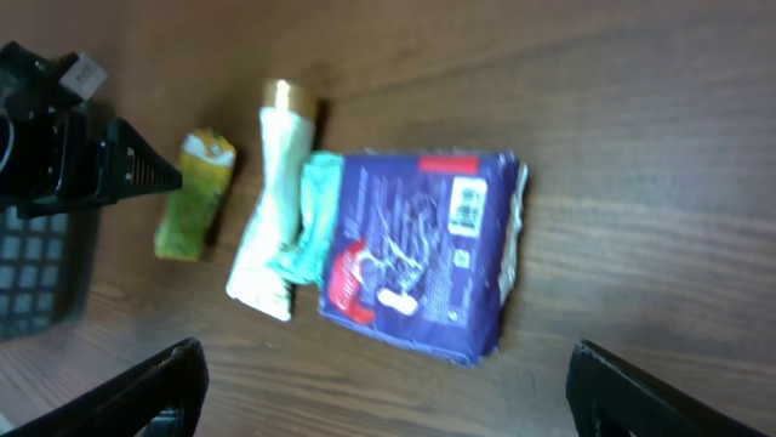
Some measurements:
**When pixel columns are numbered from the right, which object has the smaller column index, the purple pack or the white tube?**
the purple pack

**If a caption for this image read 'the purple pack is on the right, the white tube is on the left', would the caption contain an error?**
no

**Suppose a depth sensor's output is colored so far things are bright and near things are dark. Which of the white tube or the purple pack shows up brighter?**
the white tube

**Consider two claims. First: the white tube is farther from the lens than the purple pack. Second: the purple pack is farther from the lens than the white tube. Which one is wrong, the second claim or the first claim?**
the second claim

